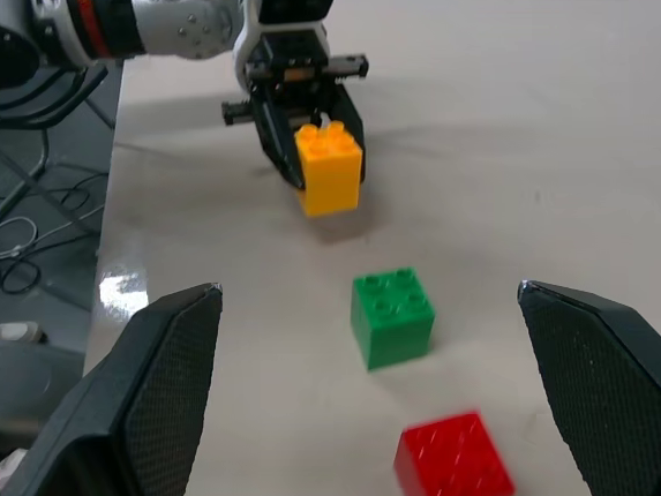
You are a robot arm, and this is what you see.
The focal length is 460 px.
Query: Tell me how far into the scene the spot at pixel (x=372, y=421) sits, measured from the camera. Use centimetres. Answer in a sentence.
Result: The spot at pixel (x=372, y=421) sits about 19.8 cm away.
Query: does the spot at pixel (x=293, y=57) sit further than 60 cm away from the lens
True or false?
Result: False.
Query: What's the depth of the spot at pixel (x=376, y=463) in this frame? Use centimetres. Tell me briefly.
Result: Looks like 18.5 cm.
